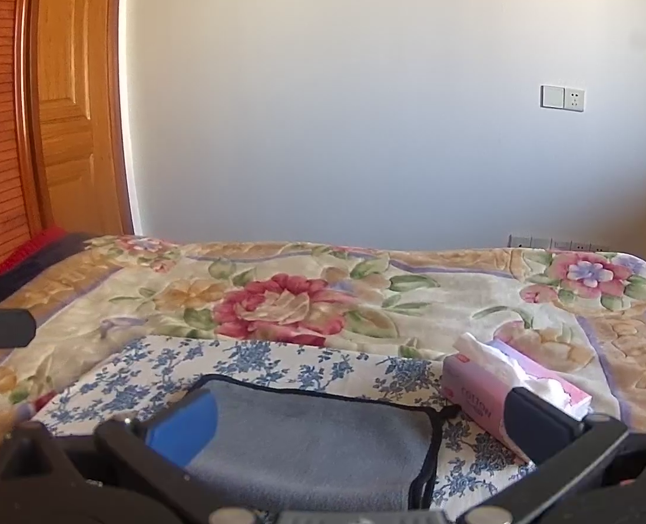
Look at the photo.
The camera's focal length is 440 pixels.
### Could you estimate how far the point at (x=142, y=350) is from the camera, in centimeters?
Depth: 63.6 centimeters.

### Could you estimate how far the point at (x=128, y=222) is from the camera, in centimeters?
Depth: 202.9 centimeters.

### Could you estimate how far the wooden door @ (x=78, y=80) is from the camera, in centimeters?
Depth: 159.9 centimeters.

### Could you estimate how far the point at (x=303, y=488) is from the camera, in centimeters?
Depth: 34.5 centimeters.

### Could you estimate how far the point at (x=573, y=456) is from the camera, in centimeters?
Depth: 6.5 centimeters.

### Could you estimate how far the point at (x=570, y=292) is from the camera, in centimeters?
Depth: 76.4 centimeters.

